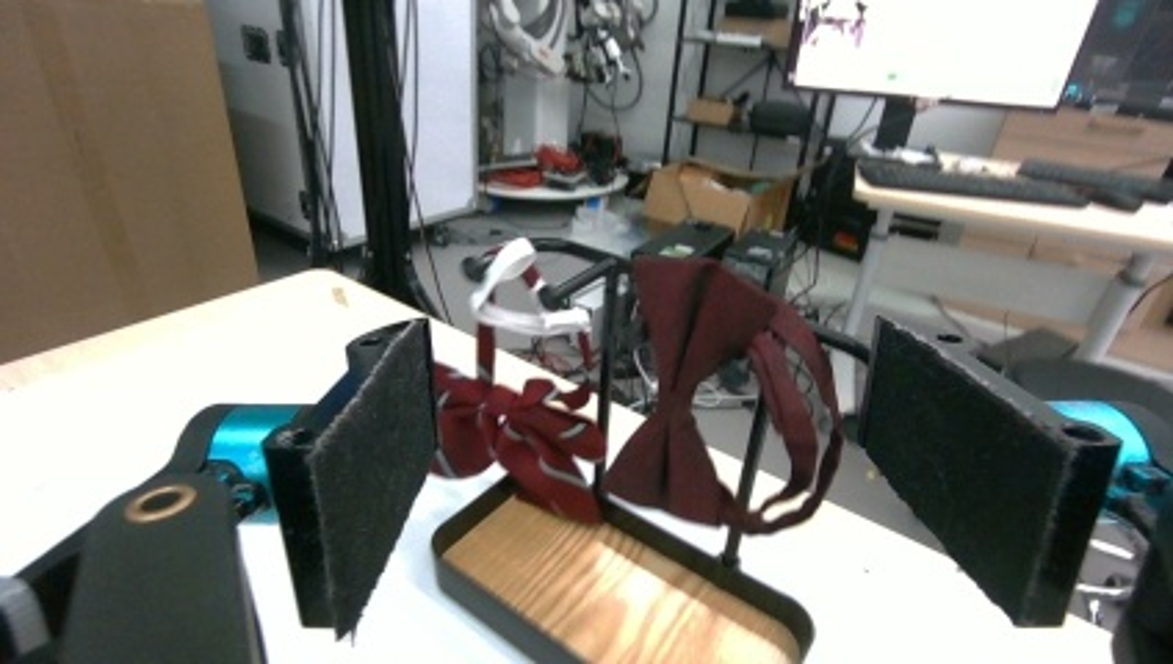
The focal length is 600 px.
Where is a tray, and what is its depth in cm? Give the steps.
Pixel: (596, 593)
Endpoints: (436, 550), (811, 636)
Size in pixels = √((811 - 436)² + (636 - 550)²) = 385 px
Actual size ≈ 21.1 cm
Distance = focal length · actual size / size in pixels = 600 · 21.1 / 385 = 32.9 cm
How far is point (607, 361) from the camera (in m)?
0.328
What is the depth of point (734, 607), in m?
0.336
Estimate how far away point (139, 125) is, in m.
1.586
